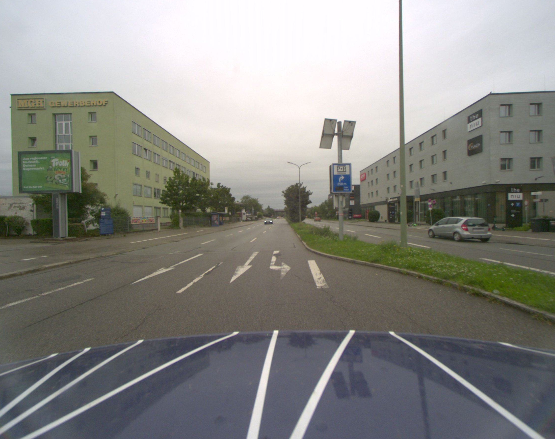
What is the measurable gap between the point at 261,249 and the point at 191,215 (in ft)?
83.7

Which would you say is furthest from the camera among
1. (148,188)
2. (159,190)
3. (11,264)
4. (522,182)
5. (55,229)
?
(159,190)

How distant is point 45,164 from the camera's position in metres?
14.8

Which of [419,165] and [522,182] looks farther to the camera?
[419,165]

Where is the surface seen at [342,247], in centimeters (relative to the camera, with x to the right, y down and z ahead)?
(286, 121, 989)

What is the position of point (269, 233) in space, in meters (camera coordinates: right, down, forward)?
(-0.77, 1.37, 22.01)

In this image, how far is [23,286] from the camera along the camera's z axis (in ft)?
21.1

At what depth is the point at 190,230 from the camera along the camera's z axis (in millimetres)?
28240

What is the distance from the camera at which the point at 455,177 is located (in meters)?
31.8

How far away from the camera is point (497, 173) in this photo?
2617 cm

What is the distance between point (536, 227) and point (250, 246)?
2068 centimetres

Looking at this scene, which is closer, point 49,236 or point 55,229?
point 55,229

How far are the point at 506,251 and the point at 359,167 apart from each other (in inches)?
299

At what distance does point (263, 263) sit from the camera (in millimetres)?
8178

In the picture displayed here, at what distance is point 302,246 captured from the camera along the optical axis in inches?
472

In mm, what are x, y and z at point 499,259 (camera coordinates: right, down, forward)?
(8126, 1469, 8301)

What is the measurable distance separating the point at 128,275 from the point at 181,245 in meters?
8.48

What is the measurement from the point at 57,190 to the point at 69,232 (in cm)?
308

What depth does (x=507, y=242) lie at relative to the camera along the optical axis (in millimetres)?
13800

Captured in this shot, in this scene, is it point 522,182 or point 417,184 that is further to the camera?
point 417,184

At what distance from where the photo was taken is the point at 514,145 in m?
26.1

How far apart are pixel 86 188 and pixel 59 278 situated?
13495mm

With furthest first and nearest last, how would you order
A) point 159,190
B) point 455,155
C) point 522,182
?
point 159,190
point 455,155
point 522,182
